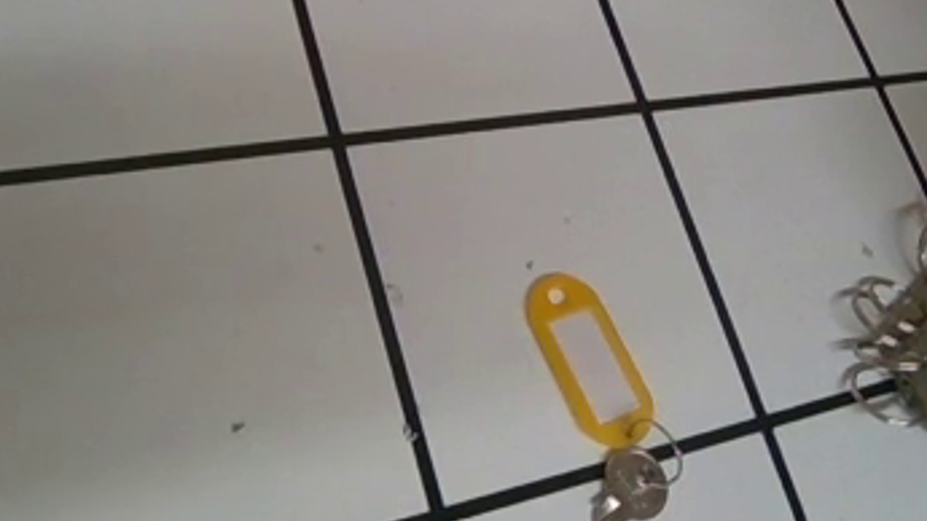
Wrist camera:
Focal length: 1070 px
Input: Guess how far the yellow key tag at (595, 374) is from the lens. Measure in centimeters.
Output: 28.2cm
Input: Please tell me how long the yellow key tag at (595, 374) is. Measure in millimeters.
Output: 49mm
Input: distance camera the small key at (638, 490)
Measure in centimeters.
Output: 27.2cm
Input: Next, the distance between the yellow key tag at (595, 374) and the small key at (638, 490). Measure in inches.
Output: 1.2in
